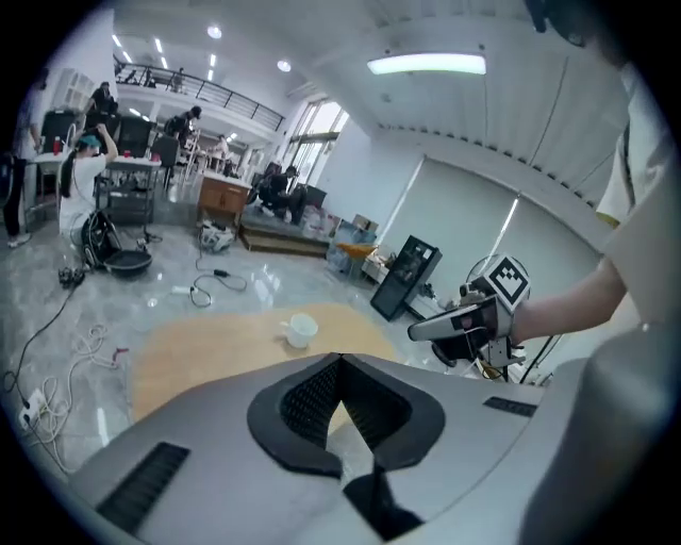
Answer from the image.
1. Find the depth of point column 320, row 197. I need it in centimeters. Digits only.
365.6
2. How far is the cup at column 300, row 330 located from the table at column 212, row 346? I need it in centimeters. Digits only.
30.8
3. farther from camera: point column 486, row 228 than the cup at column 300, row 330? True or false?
True
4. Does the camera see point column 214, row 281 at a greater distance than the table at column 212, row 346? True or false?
True
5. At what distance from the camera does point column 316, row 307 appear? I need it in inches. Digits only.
33.5
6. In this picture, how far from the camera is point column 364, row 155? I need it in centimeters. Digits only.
336.9
